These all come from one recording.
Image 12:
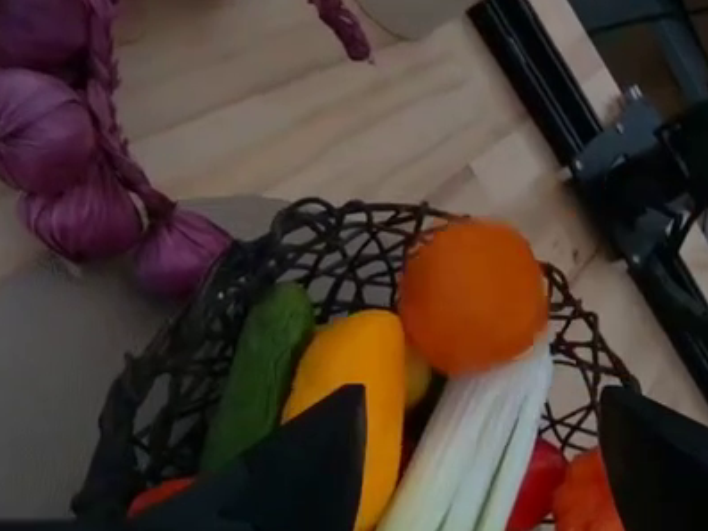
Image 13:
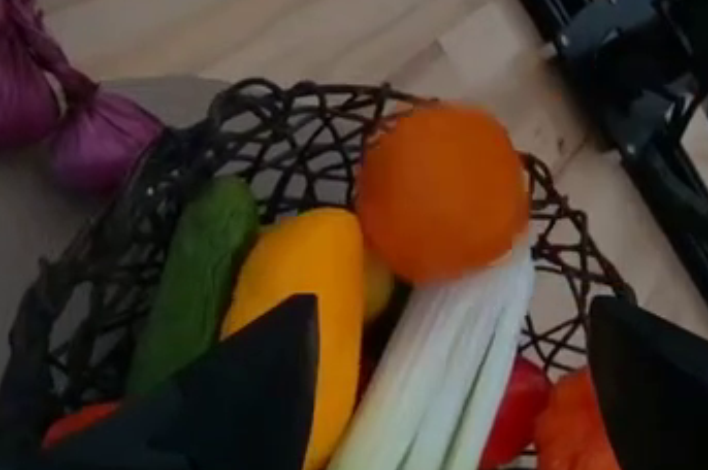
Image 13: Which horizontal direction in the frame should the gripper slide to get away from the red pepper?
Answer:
left
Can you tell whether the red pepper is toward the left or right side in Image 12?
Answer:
right
